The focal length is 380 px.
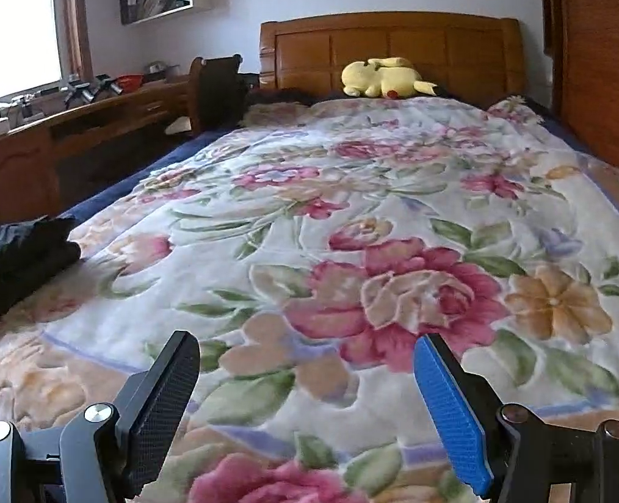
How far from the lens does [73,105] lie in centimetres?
139.3

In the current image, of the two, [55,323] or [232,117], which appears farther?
[232,117]

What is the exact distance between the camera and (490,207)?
55.5cm

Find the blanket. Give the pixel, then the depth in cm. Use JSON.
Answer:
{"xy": [370, 203], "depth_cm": 60.9}

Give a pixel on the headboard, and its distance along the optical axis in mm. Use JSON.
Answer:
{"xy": [389, 47], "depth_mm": 1657}

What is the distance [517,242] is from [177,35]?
2317 millimetres

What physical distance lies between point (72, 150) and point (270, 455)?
1497 millimetres

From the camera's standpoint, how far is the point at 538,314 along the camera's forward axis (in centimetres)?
31.8

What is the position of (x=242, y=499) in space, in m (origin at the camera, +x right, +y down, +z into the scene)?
(-0.039, 0.145, 0.185)

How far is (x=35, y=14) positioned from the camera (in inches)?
50.48

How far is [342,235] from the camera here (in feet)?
1.68

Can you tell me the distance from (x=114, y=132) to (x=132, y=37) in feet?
3.10

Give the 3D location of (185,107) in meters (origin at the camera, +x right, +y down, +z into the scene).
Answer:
(-0.683, -0.790, 1.903)

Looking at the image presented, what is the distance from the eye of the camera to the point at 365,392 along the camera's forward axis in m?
0.26

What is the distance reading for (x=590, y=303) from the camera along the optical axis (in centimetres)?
32.0

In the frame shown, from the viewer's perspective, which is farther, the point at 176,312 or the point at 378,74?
the point at 378,74

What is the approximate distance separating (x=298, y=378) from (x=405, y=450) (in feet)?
0.33

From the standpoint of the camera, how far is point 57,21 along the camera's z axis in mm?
1411

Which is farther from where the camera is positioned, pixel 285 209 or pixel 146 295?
pixel 285 209
